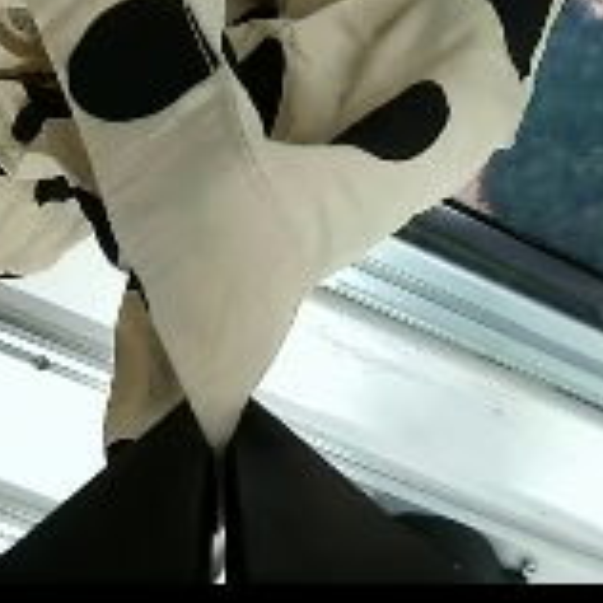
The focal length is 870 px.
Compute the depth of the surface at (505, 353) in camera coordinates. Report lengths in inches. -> About 17.5 inches from the camera.
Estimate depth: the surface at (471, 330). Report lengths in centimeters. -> Maybe 43.7 centimeters.
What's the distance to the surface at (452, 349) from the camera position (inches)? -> It's 17.4 inches away.
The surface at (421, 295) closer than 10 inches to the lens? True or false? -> False.
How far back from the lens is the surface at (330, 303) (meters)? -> It's roughly 0.426 meters from the lens.
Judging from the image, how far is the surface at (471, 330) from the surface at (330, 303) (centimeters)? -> Around 7.1 centimeters, point to point.
